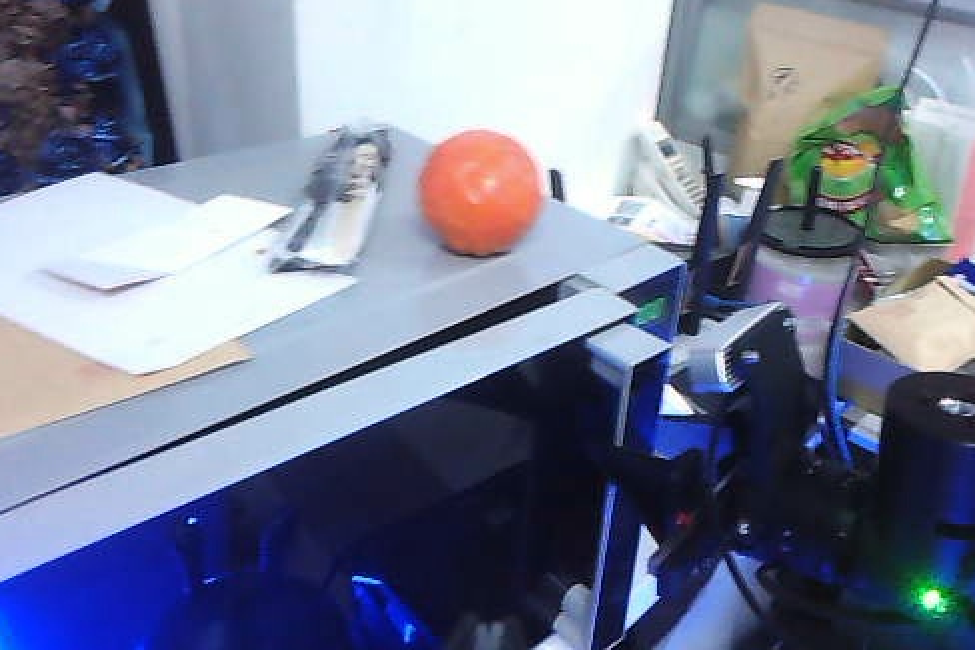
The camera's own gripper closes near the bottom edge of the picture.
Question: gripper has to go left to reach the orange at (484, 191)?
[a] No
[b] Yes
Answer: b

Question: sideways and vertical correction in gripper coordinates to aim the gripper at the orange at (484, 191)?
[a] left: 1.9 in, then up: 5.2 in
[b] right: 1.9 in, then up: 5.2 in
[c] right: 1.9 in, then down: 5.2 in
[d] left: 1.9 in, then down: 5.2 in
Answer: d

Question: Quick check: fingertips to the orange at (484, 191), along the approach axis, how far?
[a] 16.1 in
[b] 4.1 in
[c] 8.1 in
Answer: a

